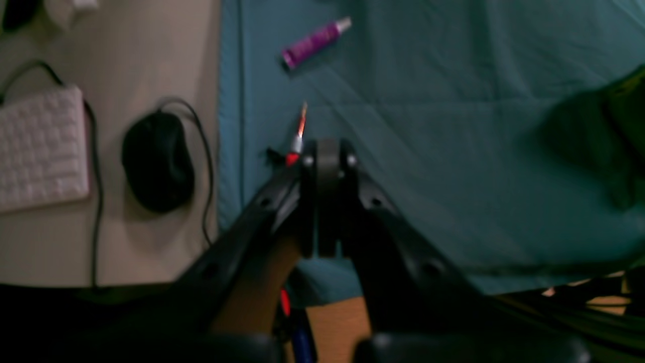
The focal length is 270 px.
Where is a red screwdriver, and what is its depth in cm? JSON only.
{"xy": [299, 133], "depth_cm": 29.1}
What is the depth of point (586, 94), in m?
0.29
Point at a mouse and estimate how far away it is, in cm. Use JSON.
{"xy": [157, 161], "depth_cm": 26.6}
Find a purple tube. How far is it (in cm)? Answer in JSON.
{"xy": [315, 43], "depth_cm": 30.5}
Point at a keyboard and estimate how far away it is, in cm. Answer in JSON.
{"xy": [41, 146], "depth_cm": 29.3}
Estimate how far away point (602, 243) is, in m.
0.26
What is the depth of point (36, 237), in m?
0.29
